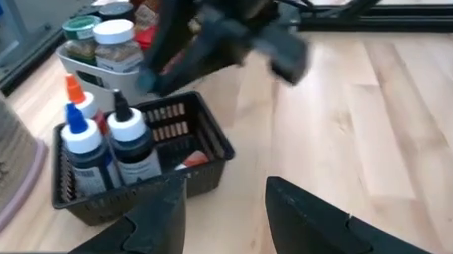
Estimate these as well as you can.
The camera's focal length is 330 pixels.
**Looking at the gripper, is the basket at (180,120) off to its left or its right? Use a full sentence.**
Aligning the TCP with the basket at (180,120) requires a shift to the left.

**How far ahead, along the approach direction, is the basket at (180,120) from the gripper fingers? Use a full sentence.**
Projected onto the approach axis, the distance from the fingertips to the basket at (180,120) comes to 0.253 metres.

